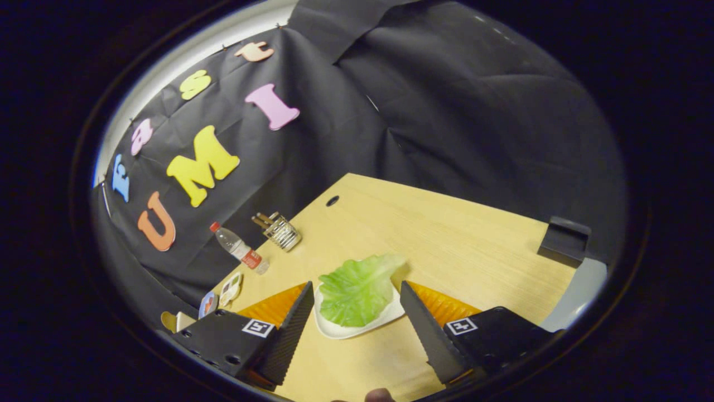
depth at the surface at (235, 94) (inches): 21.3
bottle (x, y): (239, 248)
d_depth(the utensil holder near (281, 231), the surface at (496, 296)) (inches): 13.4
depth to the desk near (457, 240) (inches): 8.7
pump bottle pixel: Pump bottle not visible.
